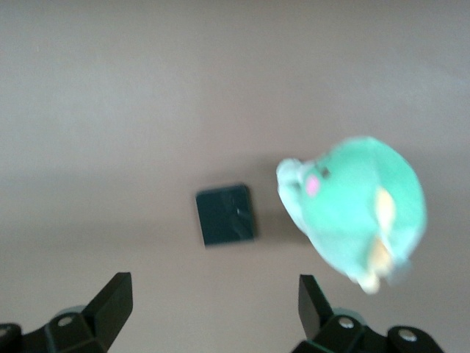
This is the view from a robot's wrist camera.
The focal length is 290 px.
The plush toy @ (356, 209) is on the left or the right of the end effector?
right
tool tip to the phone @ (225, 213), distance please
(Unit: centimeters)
23.5 cm
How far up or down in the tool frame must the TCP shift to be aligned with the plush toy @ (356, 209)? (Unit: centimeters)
2.7 cm up
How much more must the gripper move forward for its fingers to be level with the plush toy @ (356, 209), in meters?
0.063 m
